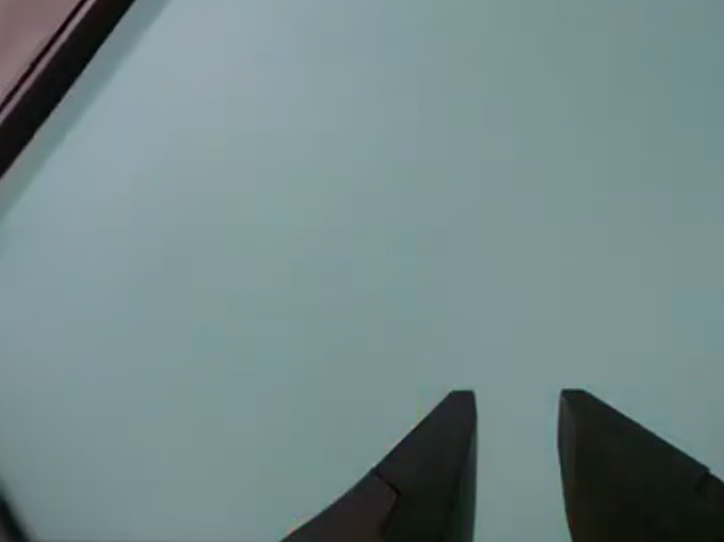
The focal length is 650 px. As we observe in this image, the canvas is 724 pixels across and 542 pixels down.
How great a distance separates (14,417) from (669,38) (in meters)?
0.384

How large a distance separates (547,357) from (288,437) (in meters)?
0.123

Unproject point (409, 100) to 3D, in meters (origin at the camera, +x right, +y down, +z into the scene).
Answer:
(0.024, -0.083, 0.318)

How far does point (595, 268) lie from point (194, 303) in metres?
0.201

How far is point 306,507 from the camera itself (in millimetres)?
281

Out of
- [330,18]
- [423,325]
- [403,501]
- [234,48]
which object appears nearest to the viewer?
[403,501]

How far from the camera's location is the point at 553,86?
28.3 centimetres

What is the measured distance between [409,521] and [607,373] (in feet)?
0.650

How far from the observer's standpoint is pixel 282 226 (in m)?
0.332

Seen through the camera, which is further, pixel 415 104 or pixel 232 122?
pixel 232 122

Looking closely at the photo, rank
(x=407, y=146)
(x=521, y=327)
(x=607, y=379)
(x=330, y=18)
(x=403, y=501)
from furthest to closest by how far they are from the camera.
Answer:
(x=330, y=18) → (x=407, y=146) → (x=521, y=327) → (x=607, y=379) → (x=403, y=501)

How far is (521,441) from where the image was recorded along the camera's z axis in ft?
0.806

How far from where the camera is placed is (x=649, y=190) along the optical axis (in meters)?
0.249

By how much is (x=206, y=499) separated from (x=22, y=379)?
146 millimetres

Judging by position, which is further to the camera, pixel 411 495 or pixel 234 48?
pixel 234 48

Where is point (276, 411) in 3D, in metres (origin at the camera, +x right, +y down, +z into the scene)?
(-0.038, 0.065, 0.302)

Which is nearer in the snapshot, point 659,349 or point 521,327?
point 659,349

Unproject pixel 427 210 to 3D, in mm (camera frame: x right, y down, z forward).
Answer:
(31, -28, 296)

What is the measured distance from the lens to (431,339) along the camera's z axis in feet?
0.906

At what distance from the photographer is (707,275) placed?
23.0 cm

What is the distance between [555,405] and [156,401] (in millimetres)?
200

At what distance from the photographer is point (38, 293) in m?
0.399

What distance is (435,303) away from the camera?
0.280m
